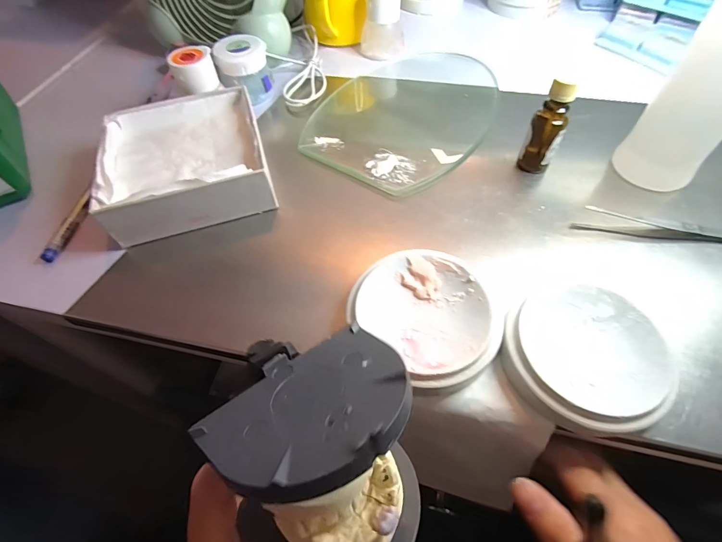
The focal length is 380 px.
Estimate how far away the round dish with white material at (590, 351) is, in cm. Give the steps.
Edges: (501, 360), (674, 361)
Physical span: about 10.1 cm
Span in pixels = sqrt((674 - 501)^2 + (361 - 360)^2) = 173 px
Distance from the camera = focal length * physical span / span in pixels = 380 * 10.1 / 173 = 22.2 cm
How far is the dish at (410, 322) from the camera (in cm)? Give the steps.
Edges: (375, 262), (485, 367)
Physical span: about 9.6 cm
Span in pixels = sqrt((485 - 375)^2 + (367 - 262)^2) = 152 px
Distance from the camera = focal length * physical span / span in pixels = 380 * 9.6 / 152 = 24.0 cm
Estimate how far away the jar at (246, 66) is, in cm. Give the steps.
Edges: (239, 34), (255, 107)
Physical span: about 7.5 cm
Span in pixels = sqrt((255 - 239)^2 + (107 - 34)^2) = 75 px
Distance from the camera = focal length * physical span / span in pixels = 380 * 7.5 / 75 = 38.0 cm
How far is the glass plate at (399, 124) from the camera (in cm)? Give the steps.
Edges: (330, 167), (488, 66)
Physical span: about 18.6 cm
Span in pixels = sqrt((488 - 330)^2 + (167 - 66)^2) = 188 px
Distance from the camera = focal length * physical span / span in pixels = 380 * 18.6 / 188 = 37.6 cm
